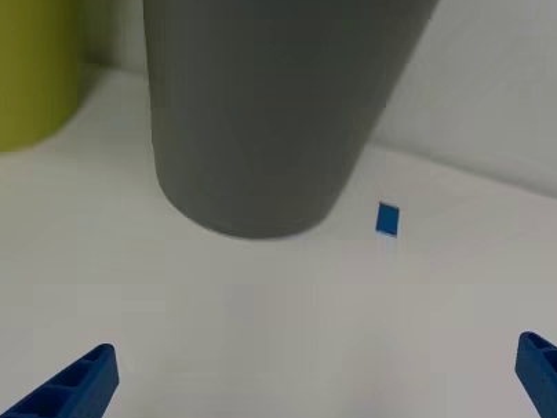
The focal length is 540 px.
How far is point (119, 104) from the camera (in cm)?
49.7
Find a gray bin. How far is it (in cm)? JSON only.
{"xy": [275, 17], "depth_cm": 27.4}
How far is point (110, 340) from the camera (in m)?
0.330
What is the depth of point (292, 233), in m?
0.428
